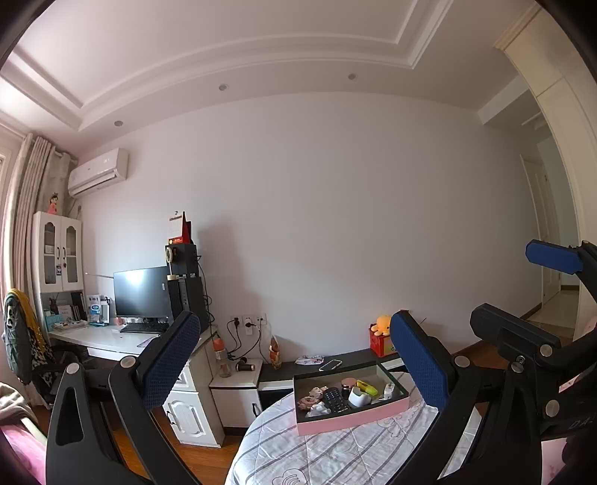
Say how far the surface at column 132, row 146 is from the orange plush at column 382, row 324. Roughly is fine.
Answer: About 2.61 m
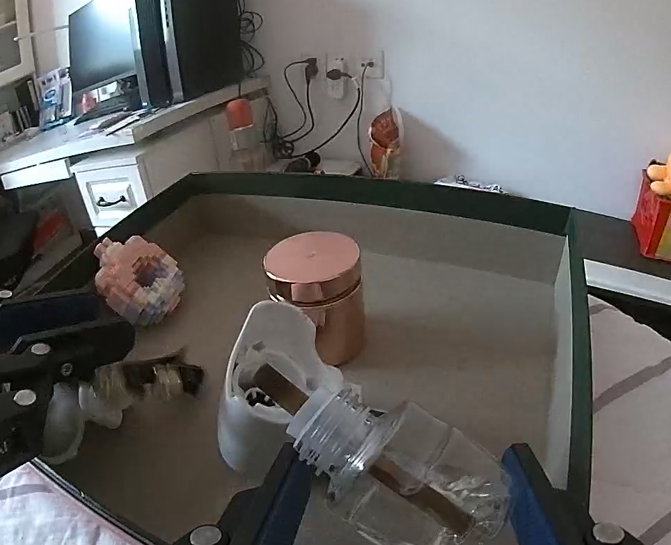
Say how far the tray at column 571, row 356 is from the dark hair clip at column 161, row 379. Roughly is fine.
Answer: About 0.18 m
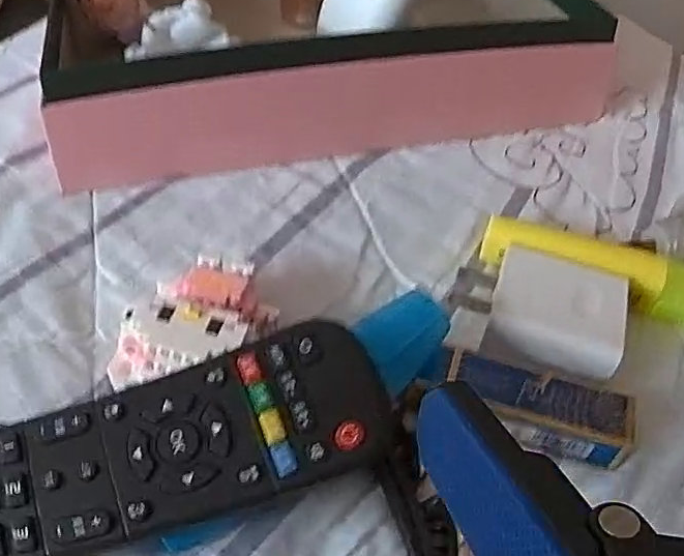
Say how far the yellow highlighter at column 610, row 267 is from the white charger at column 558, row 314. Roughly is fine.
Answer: About 0.04 m
